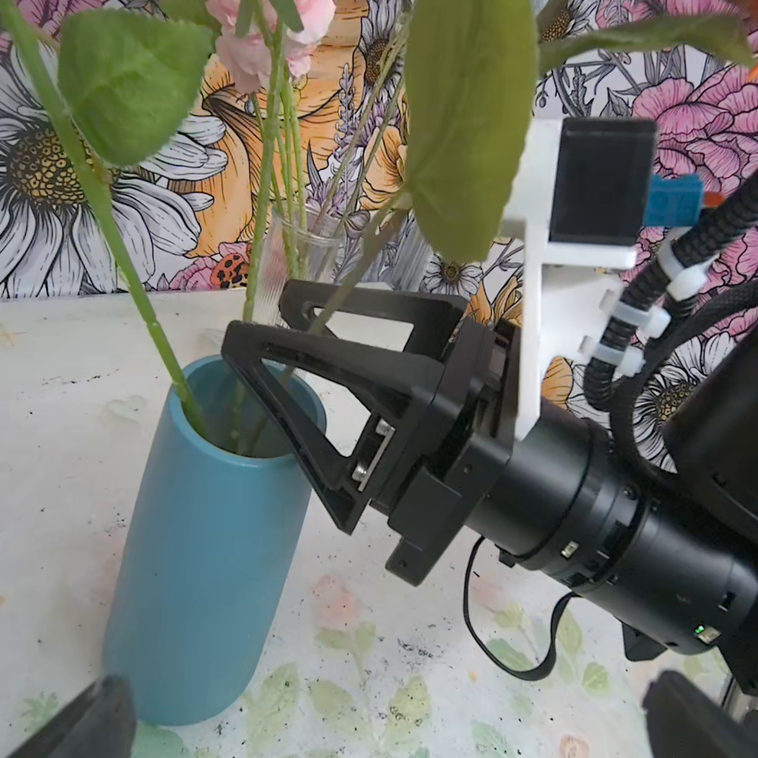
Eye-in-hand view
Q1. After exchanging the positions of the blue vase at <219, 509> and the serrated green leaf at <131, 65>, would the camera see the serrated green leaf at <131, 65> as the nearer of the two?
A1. no

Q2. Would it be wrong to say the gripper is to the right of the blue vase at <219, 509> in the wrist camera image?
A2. no

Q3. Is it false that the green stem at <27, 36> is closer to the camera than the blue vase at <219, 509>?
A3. no

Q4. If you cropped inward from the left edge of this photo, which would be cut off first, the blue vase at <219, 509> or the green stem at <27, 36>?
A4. the green stem

